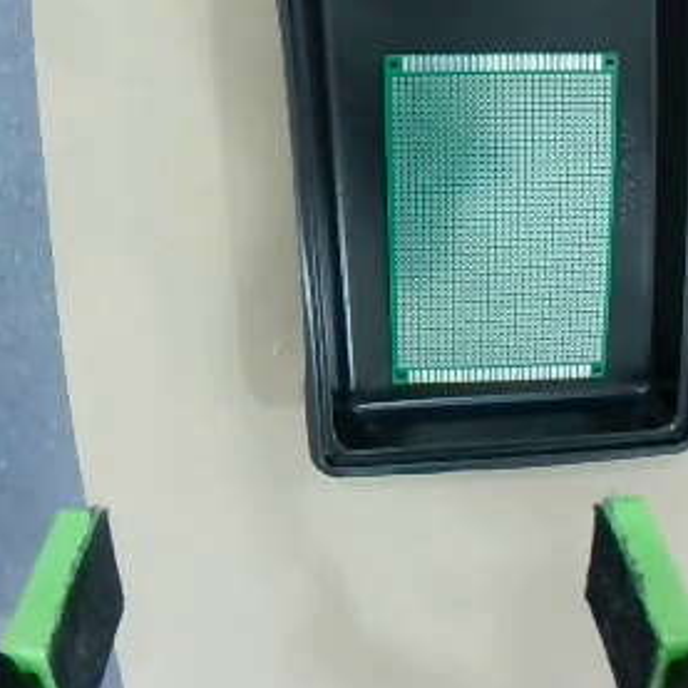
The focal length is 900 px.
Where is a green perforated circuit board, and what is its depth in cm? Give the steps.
Pixel: (497, 137)
Opposite edges: (501, 55), (501, 381)
Size in pixels = 381 - 55 = 326 px
True size ≈ 11.8 cm
Distance = focal length × true size / size in pixels = 900 × 11.8 / 326 = 32.6 cm
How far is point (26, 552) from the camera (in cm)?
140.8
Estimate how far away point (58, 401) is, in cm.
131.0
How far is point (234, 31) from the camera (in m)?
0.295
